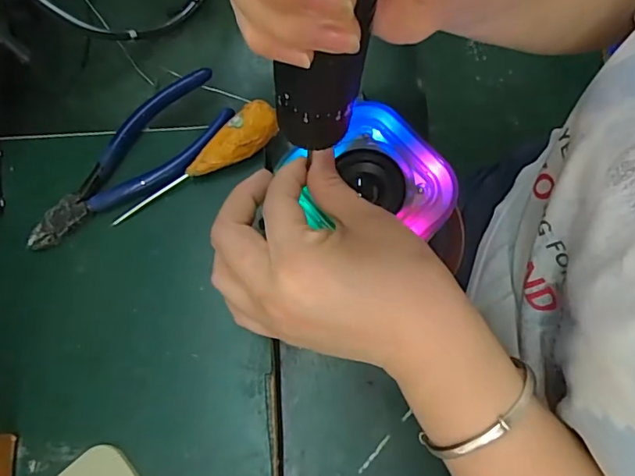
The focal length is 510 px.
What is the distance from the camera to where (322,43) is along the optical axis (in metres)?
0.156

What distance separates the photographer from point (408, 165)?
29.0 centimetres

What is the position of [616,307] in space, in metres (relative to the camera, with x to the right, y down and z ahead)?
(0.131, 0.030, 0.223)

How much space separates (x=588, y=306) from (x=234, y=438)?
0.660 feet

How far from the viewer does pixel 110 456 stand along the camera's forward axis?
29.1 cm

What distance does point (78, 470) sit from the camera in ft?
0.943

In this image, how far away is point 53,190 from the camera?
0.338 metres

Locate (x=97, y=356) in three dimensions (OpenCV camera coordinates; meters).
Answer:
(-0.134, 0.072, 0.310)

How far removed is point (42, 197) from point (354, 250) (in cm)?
22.8

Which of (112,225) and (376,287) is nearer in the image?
(376,287)

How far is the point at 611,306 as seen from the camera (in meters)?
0.226

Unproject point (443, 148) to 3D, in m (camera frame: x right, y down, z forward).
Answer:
(0.139, -0.099, 0.565)

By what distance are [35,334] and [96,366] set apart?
0.143ft

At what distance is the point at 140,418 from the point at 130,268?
0.091 metres

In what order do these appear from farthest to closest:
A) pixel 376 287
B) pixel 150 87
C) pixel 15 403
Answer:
1. pixel 150 87
2. pixel 15 403
3. pixel 376 287

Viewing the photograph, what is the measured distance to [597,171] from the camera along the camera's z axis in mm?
241

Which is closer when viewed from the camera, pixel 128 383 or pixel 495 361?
pixel 495 361

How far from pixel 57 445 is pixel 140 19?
30.2 cm

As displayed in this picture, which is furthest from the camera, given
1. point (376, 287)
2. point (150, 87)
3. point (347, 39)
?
point (150, 87)

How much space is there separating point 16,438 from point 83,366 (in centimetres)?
5.1

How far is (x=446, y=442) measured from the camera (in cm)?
24.3

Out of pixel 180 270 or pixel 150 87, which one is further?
pixel 150 87

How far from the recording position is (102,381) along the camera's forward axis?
305 millimetres
